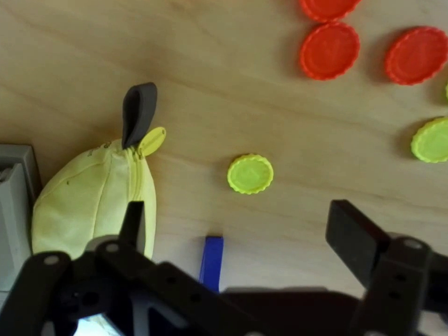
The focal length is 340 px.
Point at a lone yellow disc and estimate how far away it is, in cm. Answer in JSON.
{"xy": [249, 174], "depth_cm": 24.6}
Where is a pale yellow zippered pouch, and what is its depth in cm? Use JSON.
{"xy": [85, 196], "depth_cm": 22.4}
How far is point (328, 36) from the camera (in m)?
0.188
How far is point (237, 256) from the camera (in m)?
0.304
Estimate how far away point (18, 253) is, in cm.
25.1
